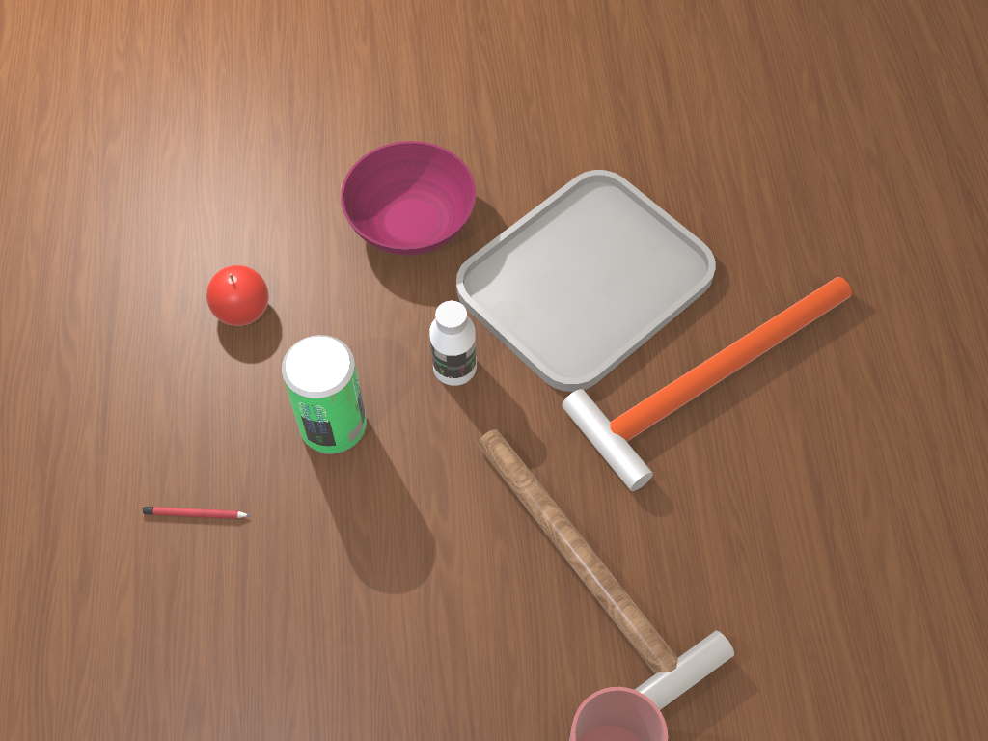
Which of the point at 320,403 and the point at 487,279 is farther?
the point at 487,279

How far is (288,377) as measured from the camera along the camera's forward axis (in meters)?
1.150

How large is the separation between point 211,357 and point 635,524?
45.9cm

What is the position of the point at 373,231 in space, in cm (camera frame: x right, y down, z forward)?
(-12.8, -14.9, 136.7)

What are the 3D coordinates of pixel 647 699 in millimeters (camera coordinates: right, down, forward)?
(122, 260, 1013)

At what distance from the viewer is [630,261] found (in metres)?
1.353

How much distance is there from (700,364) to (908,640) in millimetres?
323

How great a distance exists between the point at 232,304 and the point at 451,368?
0.229 metres

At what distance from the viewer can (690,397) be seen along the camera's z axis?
1.255 m

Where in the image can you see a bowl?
[408,197]

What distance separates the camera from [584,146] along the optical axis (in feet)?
4.706

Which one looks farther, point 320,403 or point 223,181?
point 223,181

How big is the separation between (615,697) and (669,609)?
154 millimetres

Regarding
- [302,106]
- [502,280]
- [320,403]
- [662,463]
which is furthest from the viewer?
[302,106]

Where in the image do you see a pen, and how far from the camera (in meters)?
(193, 512), 1.209 meters

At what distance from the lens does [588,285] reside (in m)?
1.338

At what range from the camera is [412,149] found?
4.523 feet

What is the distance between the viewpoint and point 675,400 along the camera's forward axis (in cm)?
124.8

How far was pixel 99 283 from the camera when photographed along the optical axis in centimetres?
134.9
